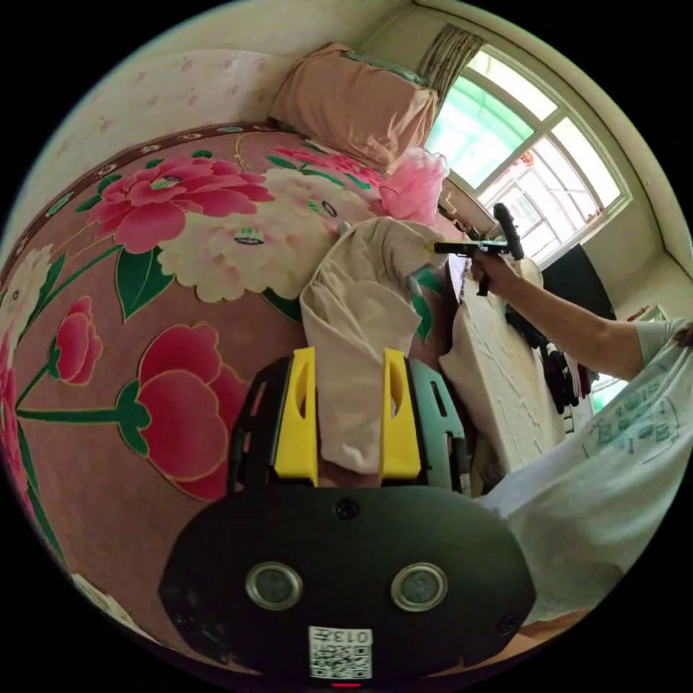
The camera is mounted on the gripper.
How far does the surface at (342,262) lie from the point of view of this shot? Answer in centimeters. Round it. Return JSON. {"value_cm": 29}
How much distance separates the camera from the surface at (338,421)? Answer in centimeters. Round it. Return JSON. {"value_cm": 18}
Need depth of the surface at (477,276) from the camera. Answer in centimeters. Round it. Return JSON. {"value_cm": 34}
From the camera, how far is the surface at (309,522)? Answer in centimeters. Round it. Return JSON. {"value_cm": 4}
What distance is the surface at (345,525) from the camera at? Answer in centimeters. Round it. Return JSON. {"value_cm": 4}
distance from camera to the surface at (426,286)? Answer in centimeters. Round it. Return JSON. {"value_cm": 42}
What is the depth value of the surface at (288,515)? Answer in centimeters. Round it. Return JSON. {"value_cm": 4}
